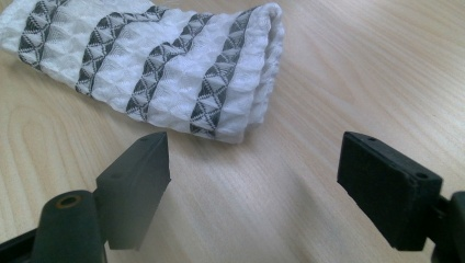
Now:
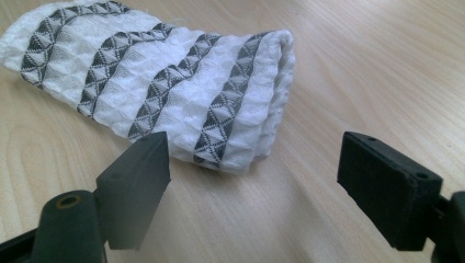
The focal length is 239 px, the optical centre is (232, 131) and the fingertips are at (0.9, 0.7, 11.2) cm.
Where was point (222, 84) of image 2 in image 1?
[215, 58]
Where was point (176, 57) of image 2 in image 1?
[170, 37]
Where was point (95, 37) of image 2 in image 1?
[91, 17]
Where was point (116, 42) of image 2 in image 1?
[112, 21]
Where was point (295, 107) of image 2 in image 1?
[287, 83]
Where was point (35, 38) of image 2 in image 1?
[31, 19]
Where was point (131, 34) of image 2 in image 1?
[125, 14]
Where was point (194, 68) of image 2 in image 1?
[188, 46]
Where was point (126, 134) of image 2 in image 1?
[124, 108]
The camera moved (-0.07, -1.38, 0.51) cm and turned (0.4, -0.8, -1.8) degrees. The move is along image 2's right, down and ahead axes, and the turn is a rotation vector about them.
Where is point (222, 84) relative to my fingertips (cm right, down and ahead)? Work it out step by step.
In image 1: (215, 58)
Lens distortion: small
With the camera's turn undone = (215, 58) rotated by (-0.4, 0.8, 1.8) degrees = (221, 59)
Disparity in y = 59 - 84 = -25 px
Pixels from centre = 59 - 131 = -72 px
Depth = (focal length · move down - pixels from centre · move ahead) / disparity = (239 · (-1.38) - (-72) · 0.51) / (-25) = (-329.82 - (-36.72)) / (-25) = -293.1 / (-25) = 11.7 cm
Right of the camera = (x - centre x) · depth / focal length = (222 - 232) · 11.7 / 239 = -0.5 cm
Down from the camera = (y - centre y) · depth / focal length = (84 - 131) · 11.7 / 239 = -2.3 cm
Offset = (right, down, depth) - fingertips = (-0.5, -2.3, 11.7) - (0.9, 0.7, 11.2) = (-1.4, -3.0, 0.5) cm
Between the fingers? no
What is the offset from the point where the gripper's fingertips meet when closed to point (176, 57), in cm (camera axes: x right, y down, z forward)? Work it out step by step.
In image 1: (170, 37)
Lens distortion: small
With the camera's turn undone = (170, 37) rotated by (-0.4, 0.8, 1.8) degrees = (177, 37)
Disparity in y = 37 - 57 = -20 px
Pixels from centre = 37 - 131 = -94 px
Depth = (focal length · move down - pixels from centre · move ahead) / disparity = (239 · (-1.38) - (-94) · 0.51) / (-20) = (-329.82 - (-47.94)) / (-20) = -281.88 / (-20) = 14.1 cm
Right of the camera = (x - centre x) · depth / focal length = (176 - 232) · 14.1 / 239 = -3.3 cm
Down from the camera = (y - centre y) · depth / focal length = (57 - 131) · 14.1 / 239 = -4.4 cm
Offset = (right, down, depth) - fingertips = (-3.3, -4.4, 14.1) - (0.9, 0.7, 11.2) = (-4.2, -5.1, 2.9) cm
Between the fingers? no
